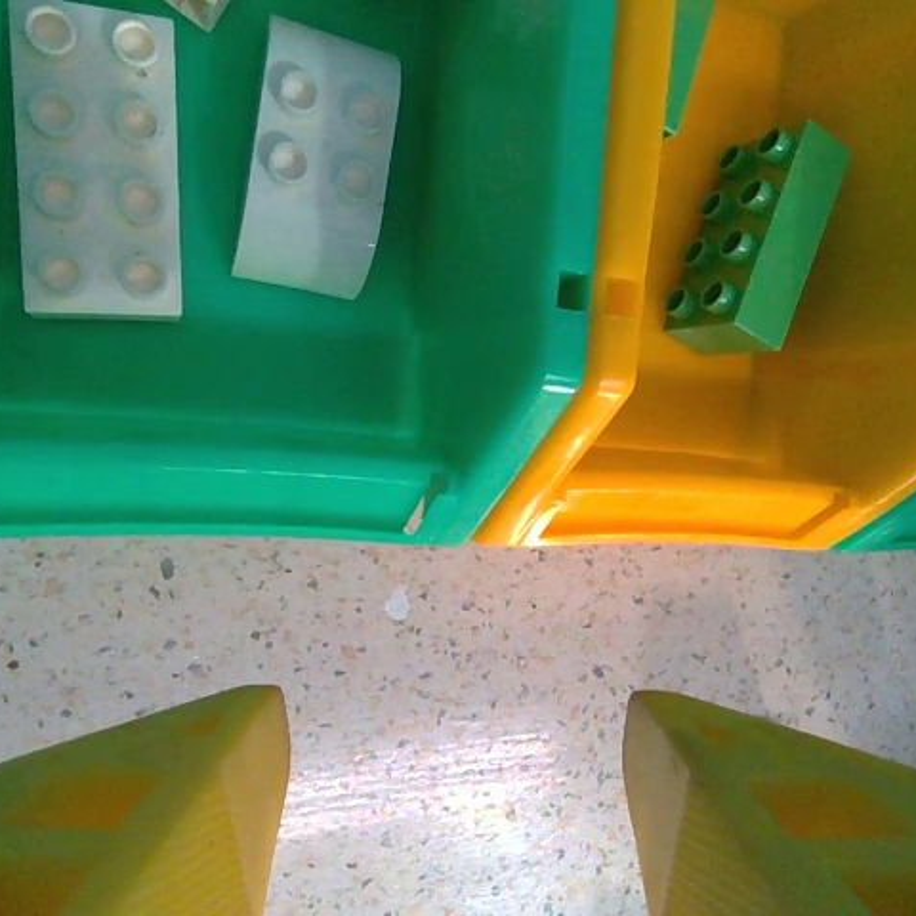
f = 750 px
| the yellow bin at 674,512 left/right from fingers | 58 mm to the right |
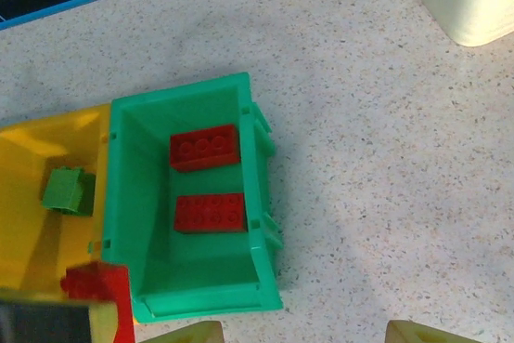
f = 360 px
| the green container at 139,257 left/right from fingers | 130 mm to the left |
